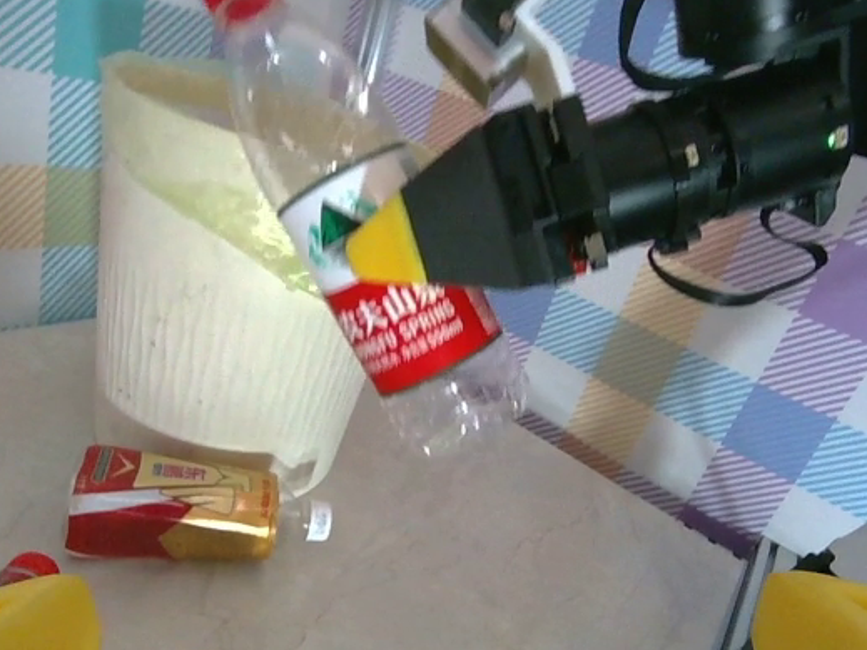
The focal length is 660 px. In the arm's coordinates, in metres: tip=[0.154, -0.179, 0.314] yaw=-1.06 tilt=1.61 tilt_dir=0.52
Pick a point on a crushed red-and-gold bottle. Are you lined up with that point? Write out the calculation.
Crushed red-and-gold bottle: pixel (171, 502)
Going straight down, the gripper lands: below the picture
Error right in the picture ≈ -0.102 m
Error up in the picture ≈ 0.296 m
Picture right, in the arm's axes = (cos(yaw), sin(yaw)) = (cos(-1.06), sin(-1.06)) = (0.489, -0.872)
Picture up, in the arm's axes = (-sin(yaw), cos(yaw)) = (0.872, 0.489)
Move = error right × picture right + error up × picture up = -0.102 × (0.489, -0.872) + 0.296 × (0.872, 0.489) = (0.208, 0.234) m
New position = tip + move = (0.154, -0.179) + (0.208, 0.234) = (0.362, 0.055) m
Distance to move = √(0.208² + 0.234²) = 0.313 m
Lined up (within 0.02 m)? 0.313 ≥ 0.02, so no
